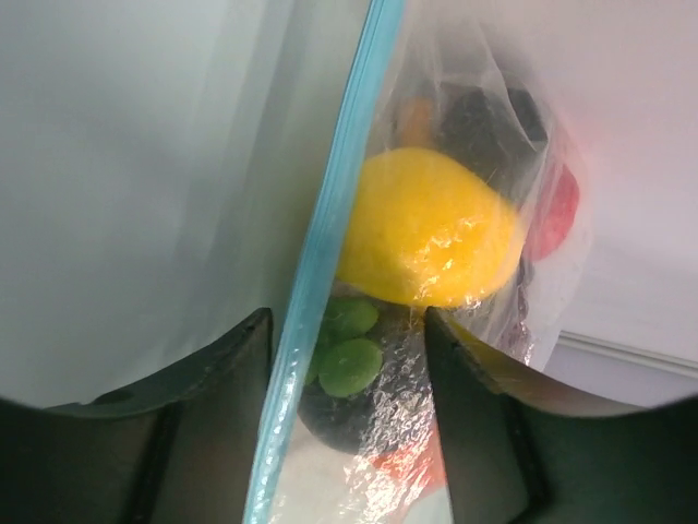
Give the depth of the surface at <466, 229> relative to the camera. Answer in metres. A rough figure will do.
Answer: 0.17 metres
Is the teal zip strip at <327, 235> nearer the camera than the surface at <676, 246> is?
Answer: yep
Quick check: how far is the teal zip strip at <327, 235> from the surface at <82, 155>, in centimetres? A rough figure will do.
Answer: 6 centimetres
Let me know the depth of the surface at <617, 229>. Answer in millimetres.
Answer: 342 millimetres
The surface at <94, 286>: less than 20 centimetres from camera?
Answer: yep
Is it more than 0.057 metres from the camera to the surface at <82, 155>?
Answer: yep
